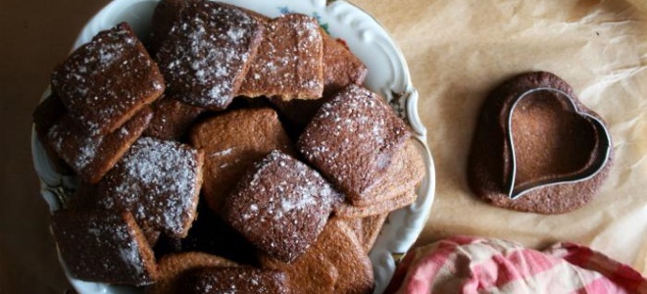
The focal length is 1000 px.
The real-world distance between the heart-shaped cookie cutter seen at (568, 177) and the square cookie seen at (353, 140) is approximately 6.3 inches.
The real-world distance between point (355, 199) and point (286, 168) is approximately 1.6 inches.
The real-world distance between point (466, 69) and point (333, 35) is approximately 4.0 inches.
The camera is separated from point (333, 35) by 22.2 inches.
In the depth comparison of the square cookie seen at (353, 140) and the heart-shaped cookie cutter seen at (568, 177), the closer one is the square cookie.
